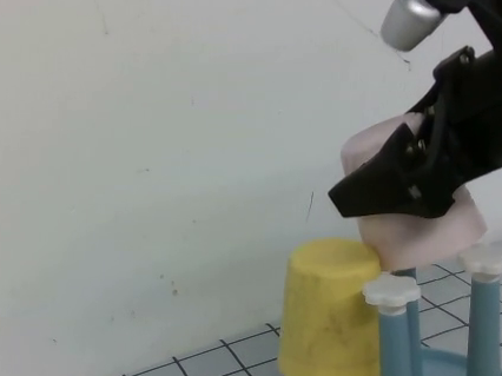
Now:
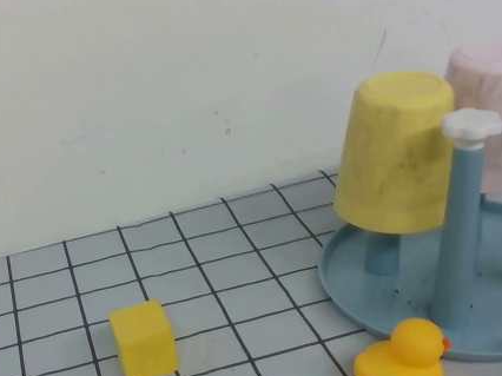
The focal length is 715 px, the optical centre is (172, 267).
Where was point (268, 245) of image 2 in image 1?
out of view
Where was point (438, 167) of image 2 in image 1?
[370, 330]
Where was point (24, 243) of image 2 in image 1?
out of view
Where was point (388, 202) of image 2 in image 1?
[327, 364]
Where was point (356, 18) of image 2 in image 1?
[284, 185]
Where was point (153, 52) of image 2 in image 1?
[98, 228]
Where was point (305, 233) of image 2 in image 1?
out of view
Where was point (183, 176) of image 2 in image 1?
[134, 339]
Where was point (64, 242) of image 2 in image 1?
out of view
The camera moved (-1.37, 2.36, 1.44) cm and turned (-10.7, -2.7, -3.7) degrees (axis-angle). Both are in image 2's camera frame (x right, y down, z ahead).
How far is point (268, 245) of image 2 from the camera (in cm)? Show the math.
In image 1: out of view, so can't triangulate
Estimated depth ≈ 58.4 cm
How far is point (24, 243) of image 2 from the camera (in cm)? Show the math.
In image 1: out of view, so can't triangulate
Estimated depth ≈ 62.5 cm
